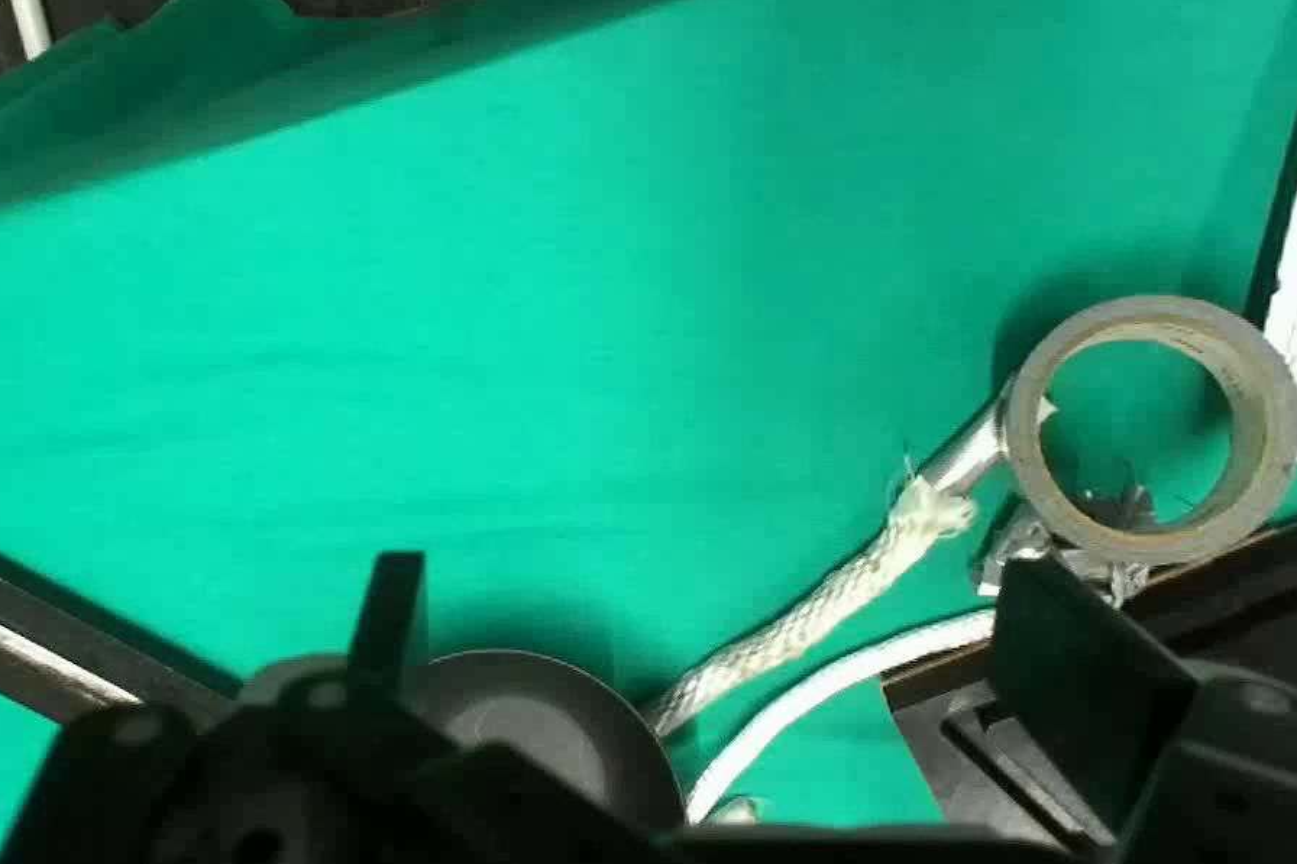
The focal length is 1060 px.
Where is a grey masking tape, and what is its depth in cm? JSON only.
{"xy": [1181, 324], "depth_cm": 40.6}
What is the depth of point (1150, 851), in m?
0.085
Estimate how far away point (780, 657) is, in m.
0.505
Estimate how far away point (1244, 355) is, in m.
0.399
